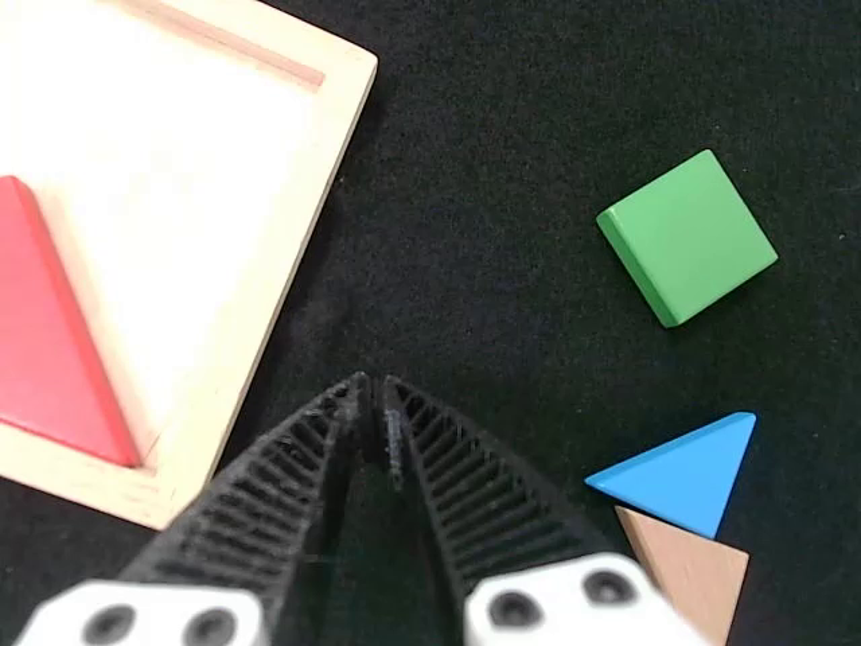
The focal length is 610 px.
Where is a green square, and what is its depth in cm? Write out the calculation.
Position in the image: (686, 236)
Opposite edges: (651, 182), (722, 295)
Size in pixels = √((722 − 651)² + (295 − 182)²) = 133 px
Real size ≈ 3.5 cm
Distance = focal length × real size / size in pixels = 610 × 3.5 / 133 = 16.1 cm
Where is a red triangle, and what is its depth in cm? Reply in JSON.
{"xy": [58, 397], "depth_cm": 13.4}
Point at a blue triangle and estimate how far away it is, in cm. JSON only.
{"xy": [680, 481], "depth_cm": 15.4}
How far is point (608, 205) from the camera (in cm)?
17.0
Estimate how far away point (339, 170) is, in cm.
15.9
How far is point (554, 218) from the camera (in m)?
0.166
